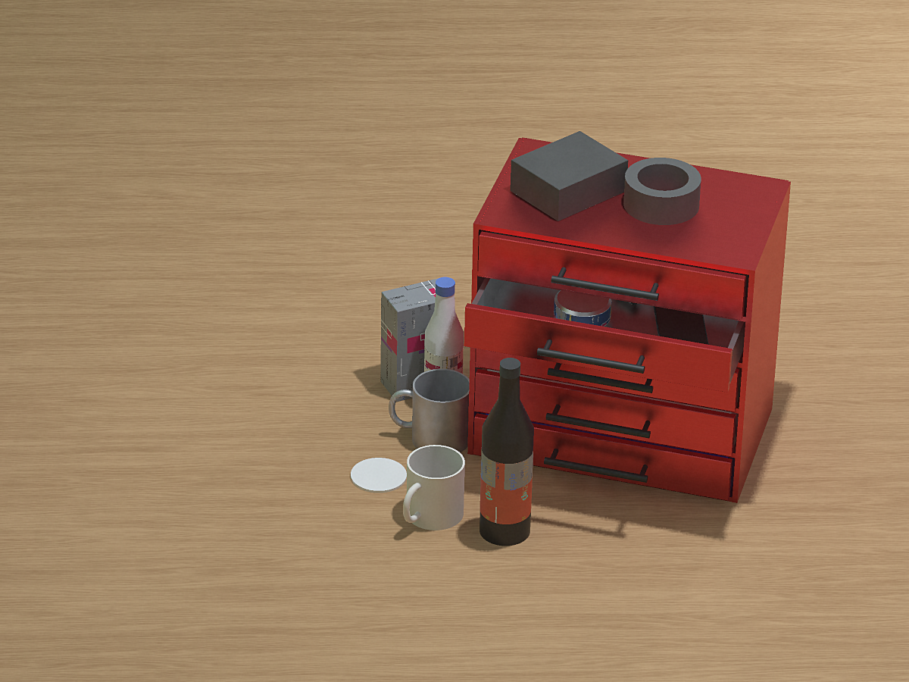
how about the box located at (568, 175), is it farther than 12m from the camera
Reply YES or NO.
NO.
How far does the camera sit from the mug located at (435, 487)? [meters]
5.32m.
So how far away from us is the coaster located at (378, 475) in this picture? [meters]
5.47m.
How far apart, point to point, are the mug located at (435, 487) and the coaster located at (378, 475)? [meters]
0.17m.
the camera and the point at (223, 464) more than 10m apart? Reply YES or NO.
NO.
